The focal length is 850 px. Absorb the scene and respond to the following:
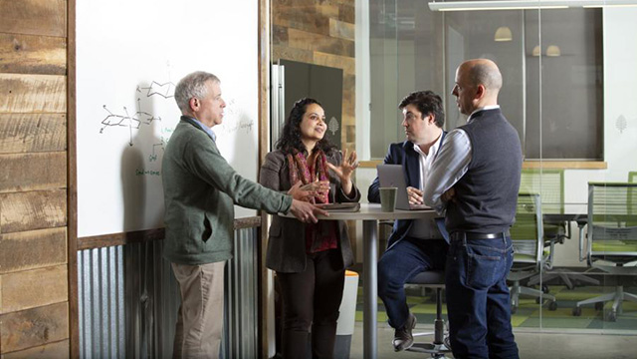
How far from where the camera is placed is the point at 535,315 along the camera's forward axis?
5.99m

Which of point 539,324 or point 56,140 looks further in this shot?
point 539,324

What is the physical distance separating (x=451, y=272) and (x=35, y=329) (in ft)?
5.67

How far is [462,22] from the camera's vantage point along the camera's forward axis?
619 centimetres

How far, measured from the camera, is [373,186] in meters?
4.61

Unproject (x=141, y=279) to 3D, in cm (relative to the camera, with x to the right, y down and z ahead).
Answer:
(-81, 46, 388)

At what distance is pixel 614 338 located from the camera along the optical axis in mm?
5738

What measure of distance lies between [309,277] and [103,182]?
3.66 feet

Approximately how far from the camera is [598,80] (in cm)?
590

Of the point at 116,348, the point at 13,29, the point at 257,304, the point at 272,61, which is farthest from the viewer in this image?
the point at 272,61

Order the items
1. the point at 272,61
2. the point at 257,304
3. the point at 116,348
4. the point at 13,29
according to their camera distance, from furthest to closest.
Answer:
the point at 272,61 > the point at 257,304 > the point at 116,348 > the point at 13,29

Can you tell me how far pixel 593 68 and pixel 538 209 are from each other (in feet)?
3.48

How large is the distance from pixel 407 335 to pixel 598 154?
2269mm

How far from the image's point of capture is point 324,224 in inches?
164

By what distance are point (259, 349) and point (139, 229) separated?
4.31 ft

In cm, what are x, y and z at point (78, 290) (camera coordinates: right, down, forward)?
(-97, 45, 344)

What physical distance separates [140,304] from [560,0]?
12.2 feet

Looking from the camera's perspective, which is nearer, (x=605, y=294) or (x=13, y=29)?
(x=13, y=29)

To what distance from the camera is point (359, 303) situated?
6.45 meters

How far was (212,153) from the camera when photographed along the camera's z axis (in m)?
3.66

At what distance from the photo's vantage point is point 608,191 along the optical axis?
230 inches

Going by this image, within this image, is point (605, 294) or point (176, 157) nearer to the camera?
point (176, 157)

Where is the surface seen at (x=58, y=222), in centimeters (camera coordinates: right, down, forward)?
(-101, 17, 331)
